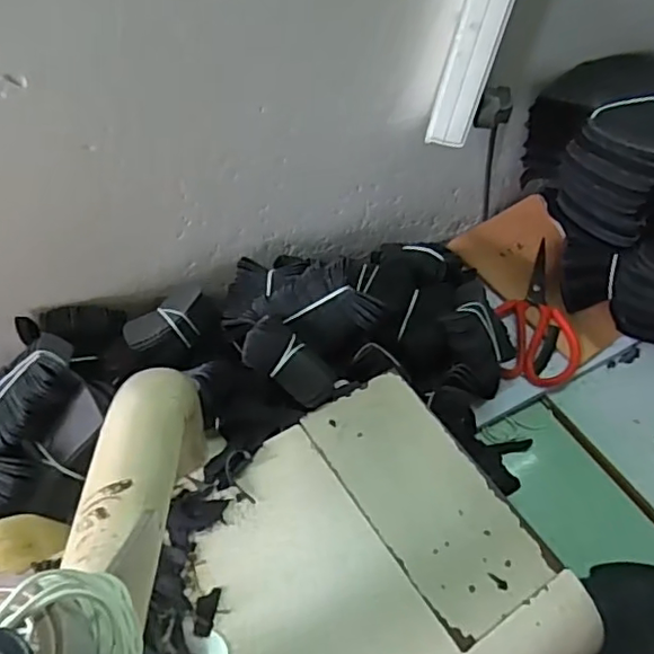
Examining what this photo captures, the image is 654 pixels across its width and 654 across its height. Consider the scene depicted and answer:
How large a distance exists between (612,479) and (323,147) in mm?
413

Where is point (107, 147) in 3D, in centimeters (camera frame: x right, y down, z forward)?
(-15.2, -12.5, 42.7)

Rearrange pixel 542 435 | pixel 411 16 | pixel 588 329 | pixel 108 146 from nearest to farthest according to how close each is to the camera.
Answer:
1. pixel 108 146
2. pixel 411 16
3. pixel 542 435
4. pixel 588 329

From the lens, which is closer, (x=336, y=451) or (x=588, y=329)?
(x=336, y=451)

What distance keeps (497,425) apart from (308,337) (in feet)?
0.781

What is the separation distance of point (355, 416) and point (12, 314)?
27.9 cm

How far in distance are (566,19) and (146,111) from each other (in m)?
0.400

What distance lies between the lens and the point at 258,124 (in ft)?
1.576

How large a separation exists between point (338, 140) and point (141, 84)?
0.621 feet

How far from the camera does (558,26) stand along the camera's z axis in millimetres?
570

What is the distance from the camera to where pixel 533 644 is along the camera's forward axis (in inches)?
14.86

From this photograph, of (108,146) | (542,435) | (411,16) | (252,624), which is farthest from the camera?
(542,435)

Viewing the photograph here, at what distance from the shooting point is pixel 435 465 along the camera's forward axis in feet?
1.452

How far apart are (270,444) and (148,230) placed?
20.3 centimetres

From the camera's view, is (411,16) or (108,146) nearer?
(108,146)

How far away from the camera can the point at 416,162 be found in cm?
61.7

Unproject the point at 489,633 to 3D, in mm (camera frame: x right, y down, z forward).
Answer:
(95, 178, 378)

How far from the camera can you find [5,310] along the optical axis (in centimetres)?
48.8

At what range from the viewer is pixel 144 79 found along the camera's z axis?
405mm

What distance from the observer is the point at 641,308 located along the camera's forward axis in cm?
67.7

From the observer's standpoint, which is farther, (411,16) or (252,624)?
(411,16)

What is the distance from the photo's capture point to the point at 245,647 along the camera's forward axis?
363 mm

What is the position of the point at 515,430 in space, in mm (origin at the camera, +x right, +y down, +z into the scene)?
(187, 102, 629)
